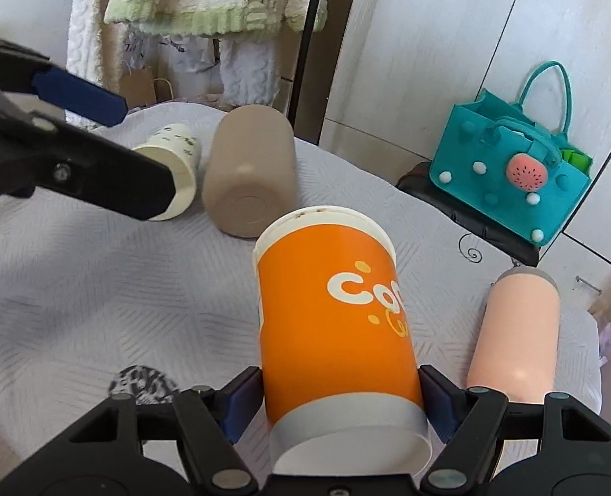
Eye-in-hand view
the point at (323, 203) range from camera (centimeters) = 33.5
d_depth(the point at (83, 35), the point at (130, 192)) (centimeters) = 53.0
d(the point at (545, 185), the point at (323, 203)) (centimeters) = 47.9
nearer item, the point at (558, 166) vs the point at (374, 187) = point at (374, 187)
